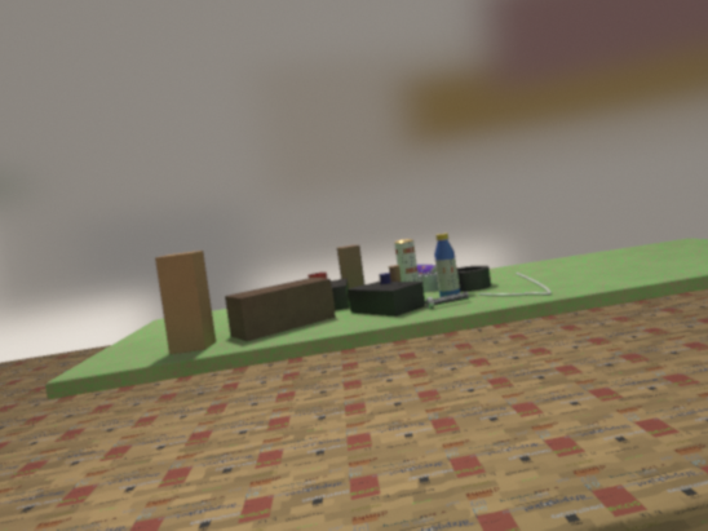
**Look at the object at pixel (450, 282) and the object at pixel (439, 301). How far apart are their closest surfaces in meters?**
~0.078 m

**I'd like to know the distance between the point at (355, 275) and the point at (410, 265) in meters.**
~0.171 m

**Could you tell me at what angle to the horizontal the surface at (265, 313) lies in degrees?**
~90 degrees

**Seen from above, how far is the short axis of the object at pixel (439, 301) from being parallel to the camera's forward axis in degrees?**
~11 degrees

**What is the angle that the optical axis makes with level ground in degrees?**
~6 degrees

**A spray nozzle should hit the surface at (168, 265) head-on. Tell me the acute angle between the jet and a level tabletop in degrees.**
~0 degrees

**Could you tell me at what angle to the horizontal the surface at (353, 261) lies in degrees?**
~90 degrees

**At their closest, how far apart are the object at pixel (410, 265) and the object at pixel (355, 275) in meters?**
~0.111 m

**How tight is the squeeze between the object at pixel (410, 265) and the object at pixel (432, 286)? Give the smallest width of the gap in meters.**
~0.028 m

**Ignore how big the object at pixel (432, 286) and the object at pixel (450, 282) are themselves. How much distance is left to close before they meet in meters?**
~0.060 m

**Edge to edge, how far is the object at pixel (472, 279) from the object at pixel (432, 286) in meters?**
~0.026 m

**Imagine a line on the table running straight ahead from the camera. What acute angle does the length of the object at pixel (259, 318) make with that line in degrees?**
~58 degrees

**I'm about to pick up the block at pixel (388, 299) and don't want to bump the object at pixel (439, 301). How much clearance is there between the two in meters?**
~0.014 m

